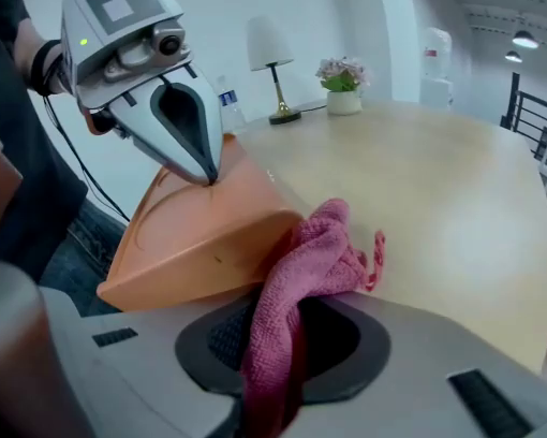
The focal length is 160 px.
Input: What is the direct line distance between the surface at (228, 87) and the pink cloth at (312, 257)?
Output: 25.5 inches
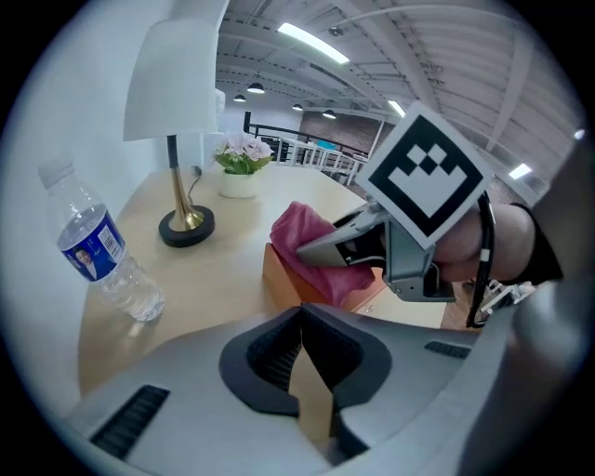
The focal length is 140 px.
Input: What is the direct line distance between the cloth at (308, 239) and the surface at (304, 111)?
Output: 314.2 inches
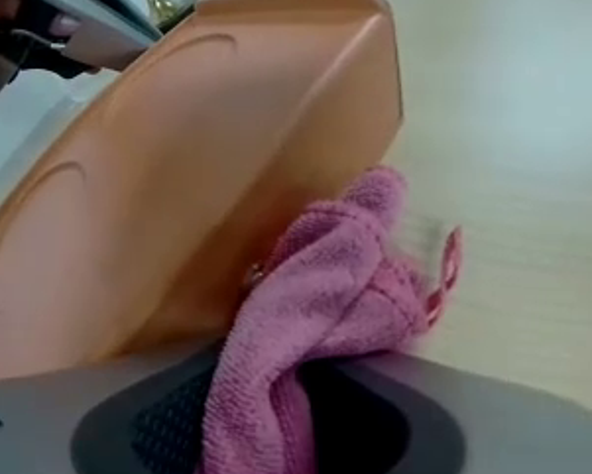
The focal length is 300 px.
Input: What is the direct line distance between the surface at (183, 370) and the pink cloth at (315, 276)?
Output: 1.8 inches
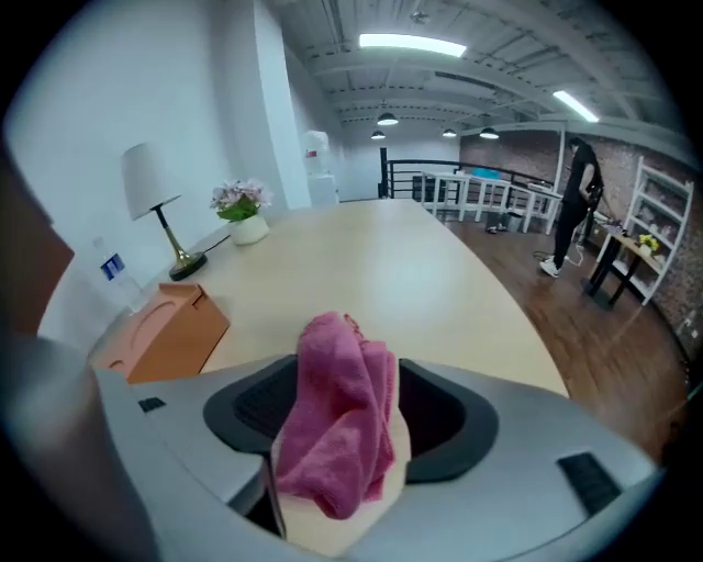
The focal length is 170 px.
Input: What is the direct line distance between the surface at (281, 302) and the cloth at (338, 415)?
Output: 7.5 inches
